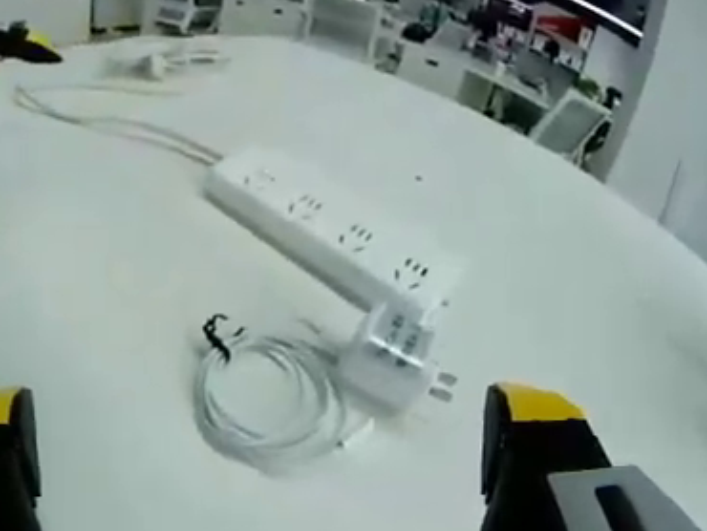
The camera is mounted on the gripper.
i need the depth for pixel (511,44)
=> 4053mm
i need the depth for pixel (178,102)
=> 469mm
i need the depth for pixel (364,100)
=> 739mm
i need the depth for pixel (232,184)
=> 298mm
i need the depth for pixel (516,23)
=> 3967mm
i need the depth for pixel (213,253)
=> 269mm
